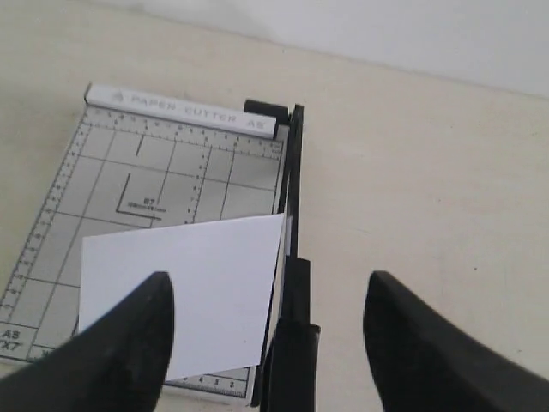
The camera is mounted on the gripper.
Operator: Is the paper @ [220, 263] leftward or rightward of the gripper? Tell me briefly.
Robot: The answer is left.
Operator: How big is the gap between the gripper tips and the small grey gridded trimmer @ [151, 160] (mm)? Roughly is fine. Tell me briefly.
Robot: About 257 millimeters from the small grey gridded trimmer @ [151, 160].
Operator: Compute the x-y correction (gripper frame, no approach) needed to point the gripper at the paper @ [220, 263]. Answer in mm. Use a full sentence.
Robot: Move the gripper 37 millimeters to the left and 91 millimeters down.
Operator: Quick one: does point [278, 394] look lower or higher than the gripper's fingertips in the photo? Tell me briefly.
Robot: Point [278, 394] is lower in the photo.
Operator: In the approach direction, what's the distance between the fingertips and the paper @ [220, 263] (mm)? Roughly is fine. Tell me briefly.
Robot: About 174 millimeters, forward only.
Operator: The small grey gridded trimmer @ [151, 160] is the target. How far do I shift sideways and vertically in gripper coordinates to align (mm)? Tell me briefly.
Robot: It's 97 millimeters to the left and 29 millimeters down.
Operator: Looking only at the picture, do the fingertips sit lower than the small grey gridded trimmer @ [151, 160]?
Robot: Yes.
